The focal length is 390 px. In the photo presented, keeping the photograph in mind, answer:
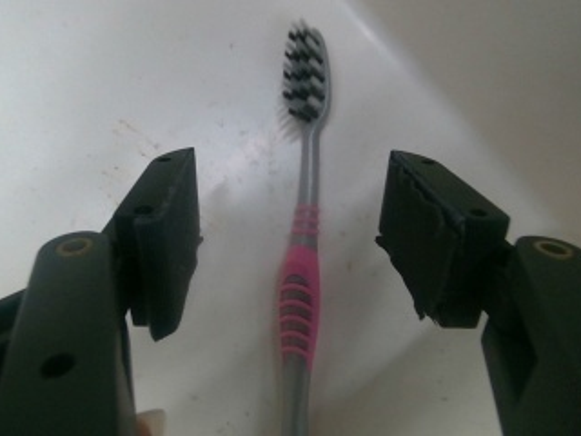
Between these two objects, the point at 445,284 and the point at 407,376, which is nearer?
the point at 445,284

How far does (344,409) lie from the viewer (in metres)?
0.130

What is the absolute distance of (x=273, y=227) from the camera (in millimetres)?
130

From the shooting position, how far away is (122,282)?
0.255ft

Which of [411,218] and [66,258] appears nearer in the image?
[66,258]

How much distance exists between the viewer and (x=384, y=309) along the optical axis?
132 mm

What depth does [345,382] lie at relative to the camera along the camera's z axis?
0.131 m

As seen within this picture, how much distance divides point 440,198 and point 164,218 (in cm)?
5.8

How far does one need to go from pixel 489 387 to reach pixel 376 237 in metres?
0.062

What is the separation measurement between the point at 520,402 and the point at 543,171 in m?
0.095

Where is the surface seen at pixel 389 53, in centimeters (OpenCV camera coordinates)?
(3.3, -5.6, 13.5)

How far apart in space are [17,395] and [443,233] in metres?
0.079

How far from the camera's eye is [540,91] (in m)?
0.139

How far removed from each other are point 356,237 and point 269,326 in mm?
41

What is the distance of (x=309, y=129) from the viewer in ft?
0.430

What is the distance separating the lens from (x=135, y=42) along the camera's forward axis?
0.426 feet

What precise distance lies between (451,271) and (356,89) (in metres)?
0.075

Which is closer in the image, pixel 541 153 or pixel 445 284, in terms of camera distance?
pixel 445 284

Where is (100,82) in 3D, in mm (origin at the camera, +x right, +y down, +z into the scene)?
(-65, -46, 129)

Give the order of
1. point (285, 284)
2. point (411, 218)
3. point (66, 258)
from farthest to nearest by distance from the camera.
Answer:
point (285, 284) → point (411, 218) → point (66, 258)

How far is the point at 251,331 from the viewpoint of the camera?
129 millimetres

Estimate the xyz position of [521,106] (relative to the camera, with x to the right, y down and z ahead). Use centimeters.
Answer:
(7.8, -3.8, 13.8)

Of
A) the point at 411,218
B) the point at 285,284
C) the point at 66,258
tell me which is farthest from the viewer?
the point at 285,284
